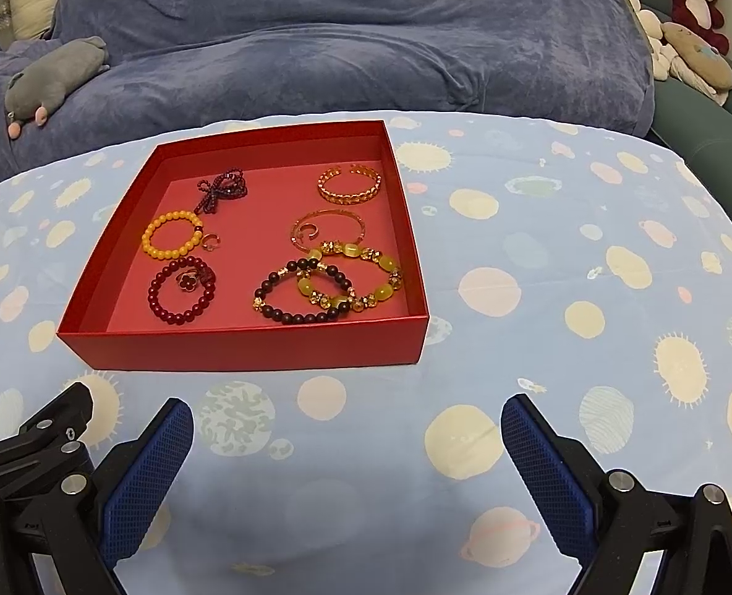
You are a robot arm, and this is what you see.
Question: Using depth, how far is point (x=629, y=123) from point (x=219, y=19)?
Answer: roughly 1316 millimetres

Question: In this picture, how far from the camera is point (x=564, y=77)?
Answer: roughly 795 millimetres

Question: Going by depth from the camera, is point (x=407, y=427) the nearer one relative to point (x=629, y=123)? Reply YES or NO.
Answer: YES

